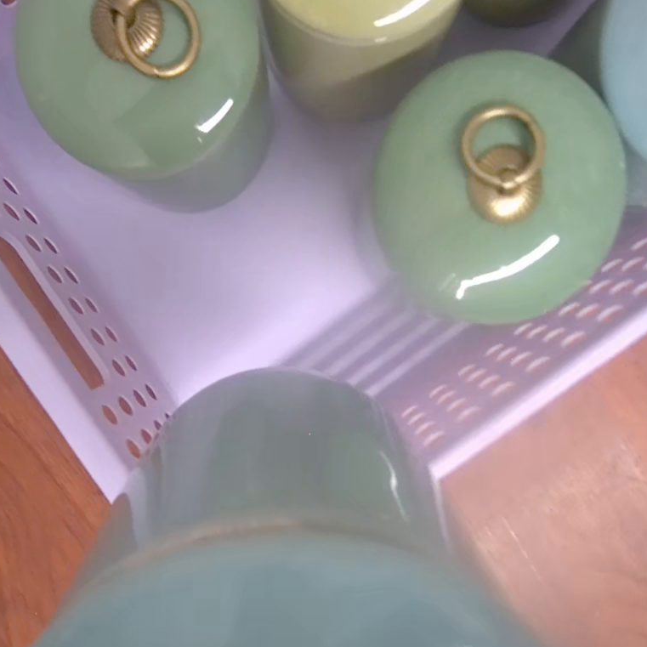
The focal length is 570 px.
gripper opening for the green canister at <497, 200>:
8 cm
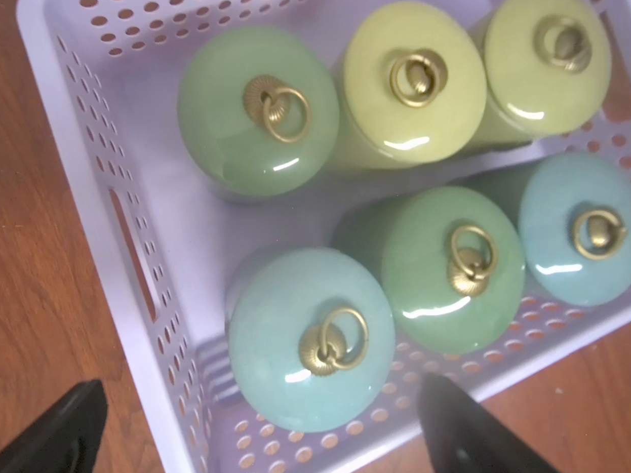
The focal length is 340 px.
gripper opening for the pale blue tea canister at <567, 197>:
7 cm
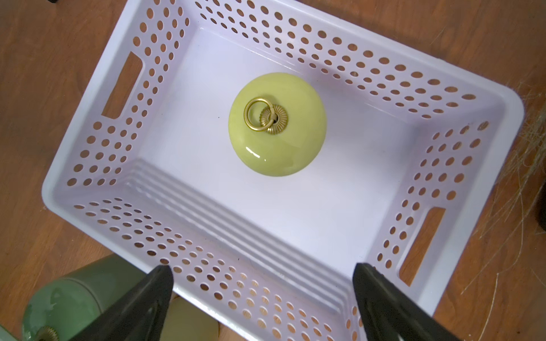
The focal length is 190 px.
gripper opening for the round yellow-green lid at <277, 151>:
8 cm
